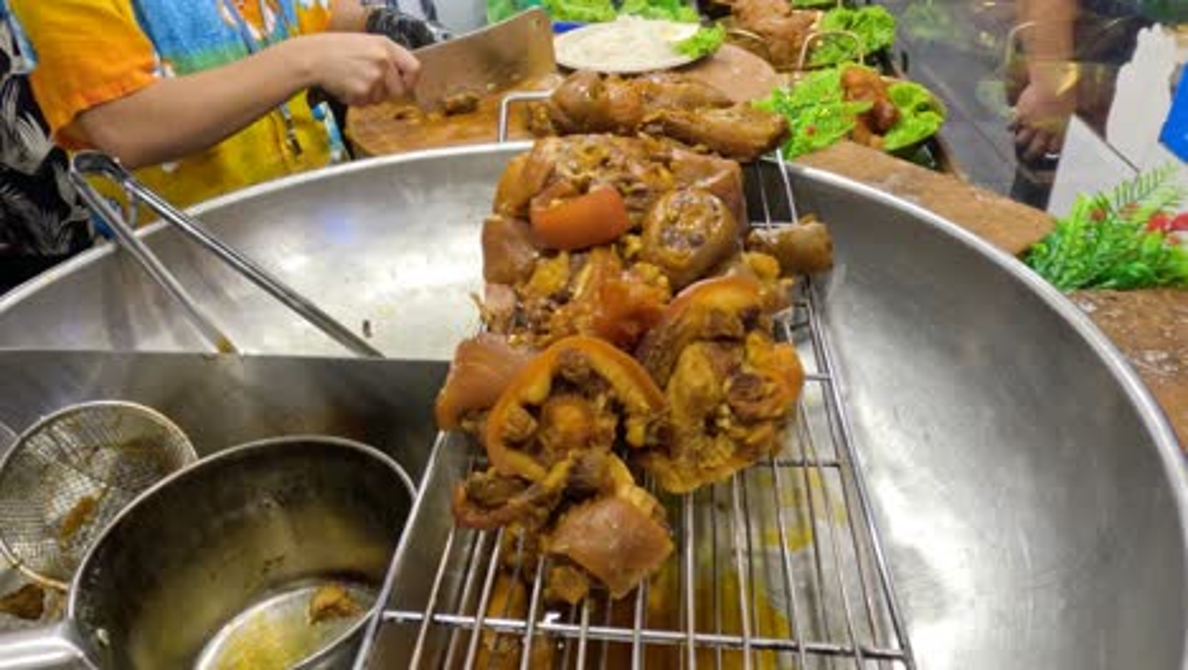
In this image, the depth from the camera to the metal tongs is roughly 72.3 cm.
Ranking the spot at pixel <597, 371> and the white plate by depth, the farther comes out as the white plate.
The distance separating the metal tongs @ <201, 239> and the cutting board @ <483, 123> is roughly 49.2 cm.
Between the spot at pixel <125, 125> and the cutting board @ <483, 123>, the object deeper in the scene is the cutting board @ <483, 123>.
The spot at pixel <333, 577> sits 68.5 cm from the camera.
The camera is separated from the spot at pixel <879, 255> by 78.5 cm.
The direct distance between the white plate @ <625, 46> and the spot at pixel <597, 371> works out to 88.2 cm.
